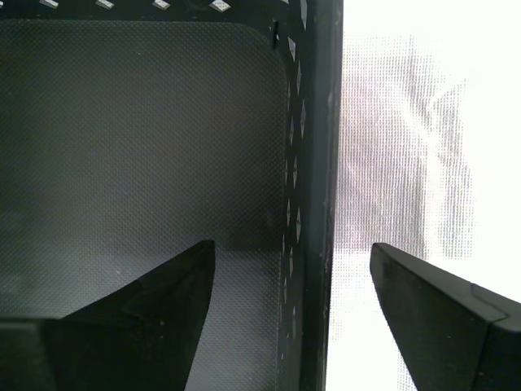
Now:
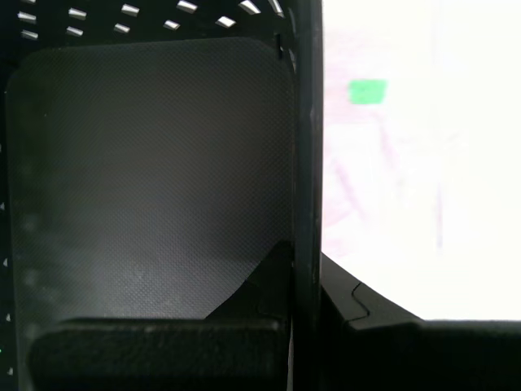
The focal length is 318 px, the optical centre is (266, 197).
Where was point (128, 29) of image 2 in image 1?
moved
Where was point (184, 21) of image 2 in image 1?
moved
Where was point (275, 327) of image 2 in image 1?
on the gripper
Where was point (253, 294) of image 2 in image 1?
on the gripper
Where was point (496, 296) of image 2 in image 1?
out of view
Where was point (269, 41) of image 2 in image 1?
moved
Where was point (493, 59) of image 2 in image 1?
out of view
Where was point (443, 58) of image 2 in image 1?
out of view
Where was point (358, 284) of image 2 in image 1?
on the gripper
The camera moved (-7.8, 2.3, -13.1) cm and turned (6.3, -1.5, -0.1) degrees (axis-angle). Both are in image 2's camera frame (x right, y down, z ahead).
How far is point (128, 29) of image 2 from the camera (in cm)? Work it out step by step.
In image 1: it moved, so can't triangulate
Depth by eye ≈ 13.9 cm
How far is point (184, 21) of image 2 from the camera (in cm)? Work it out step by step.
In image 1: it moved, so can't triangulate
Depth by eye ≈ 13.2 cm
